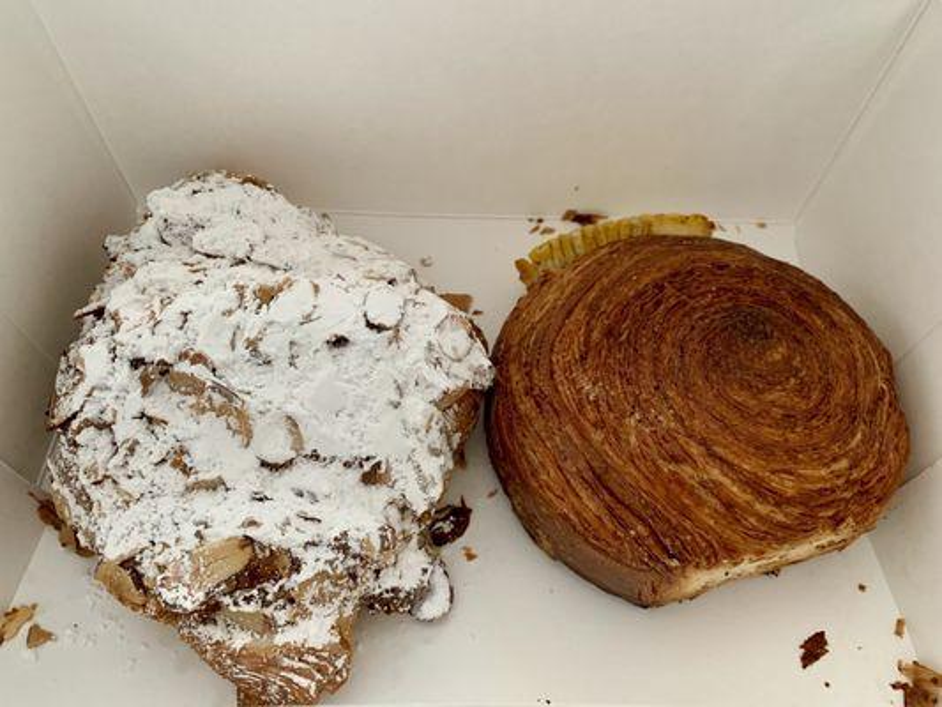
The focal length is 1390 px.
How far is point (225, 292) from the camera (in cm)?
35.4
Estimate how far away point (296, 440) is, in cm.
35.5
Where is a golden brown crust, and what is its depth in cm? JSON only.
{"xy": [690, 418], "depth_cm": 36.9}
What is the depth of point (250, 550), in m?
0.340
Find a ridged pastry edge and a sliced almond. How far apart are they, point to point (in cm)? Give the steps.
Ridged pastry edge: pixel (603, 237), depth ~ 44.7 cm
Sliced almond: pixel (220, 561), depth ~ 33.8 cm
Offset across the image ~ 13.6 cm
Depth offset = 44.7 - 33.8 = 10.9 cm
Distance = sqrt(offset across the image**2 + depth offset**2) = sqrt(13.6**2 + 10.9**2) = 17.4 cm
